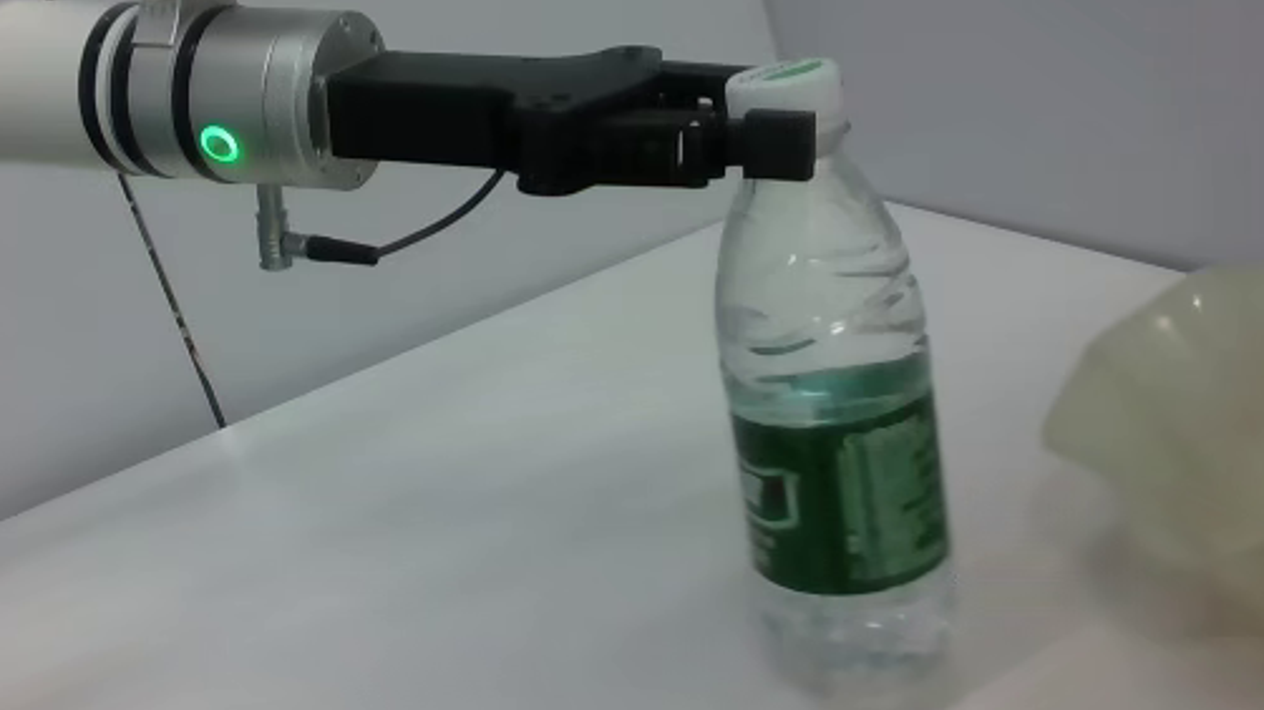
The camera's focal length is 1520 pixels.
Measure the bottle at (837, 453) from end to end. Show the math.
Actual size: about 19.6 cm
Edges: (785, 63), (869, 689)
Size in the image = sqrt((869 - 785)^2 + (689 - 63)^2) = 632 px
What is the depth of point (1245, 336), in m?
0.53
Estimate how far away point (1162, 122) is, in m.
0.69
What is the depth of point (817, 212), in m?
0.42
